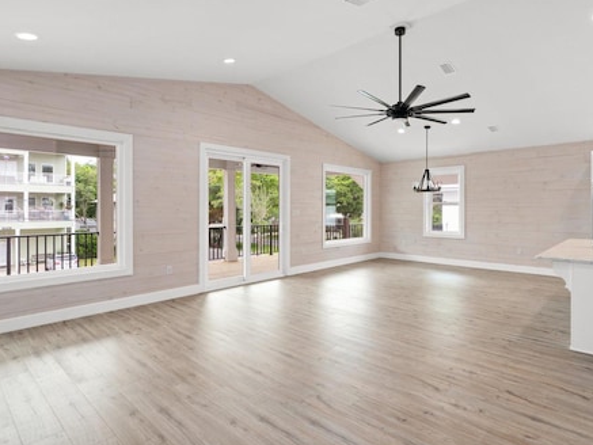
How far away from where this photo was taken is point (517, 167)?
22.2ft

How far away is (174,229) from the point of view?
5536 mm

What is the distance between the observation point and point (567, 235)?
20.2 ft

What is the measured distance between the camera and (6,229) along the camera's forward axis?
4.53 meters

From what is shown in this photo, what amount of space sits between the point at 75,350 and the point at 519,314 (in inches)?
192

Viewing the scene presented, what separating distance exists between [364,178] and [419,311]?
16.7 ft

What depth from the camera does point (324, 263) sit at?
7.82 m

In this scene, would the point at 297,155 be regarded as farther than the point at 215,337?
Yes

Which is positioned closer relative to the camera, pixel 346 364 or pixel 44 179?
pixel 346 364

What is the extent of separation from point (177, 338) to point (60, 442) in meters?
1.63

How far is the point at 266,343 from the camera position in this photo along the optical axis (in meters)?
3.60

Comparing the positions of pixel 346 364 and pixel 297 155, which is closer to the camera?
pixel 346 364

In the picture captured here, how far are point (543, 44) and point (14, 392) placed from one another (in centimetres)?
603

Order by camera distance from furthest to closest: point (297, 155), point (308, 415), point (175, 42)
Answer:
1. point (297, 155)
2. point (175, 42)
3. point (308, 415)

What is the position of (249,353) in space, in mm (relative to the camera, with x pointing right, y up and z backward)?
(-408, -1197, -3399)

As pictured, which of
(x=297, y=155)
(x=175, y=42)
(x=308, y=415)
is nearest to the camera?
(x=308, y=415)

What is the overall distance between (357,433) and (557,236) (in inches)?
249

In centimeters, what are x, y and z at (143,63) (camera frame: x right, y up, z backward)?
(-176, 188, -432)

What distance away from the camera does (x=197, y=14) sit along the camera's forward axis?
3.11 metres

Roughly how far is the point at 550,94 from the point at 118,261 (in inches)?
258

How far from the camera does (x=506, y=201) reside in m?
6.97

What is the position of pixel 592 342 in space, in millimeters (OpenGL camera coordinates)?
(2692, -1089, -2985)

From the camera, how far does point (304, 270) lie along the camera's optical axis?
24.2 feet
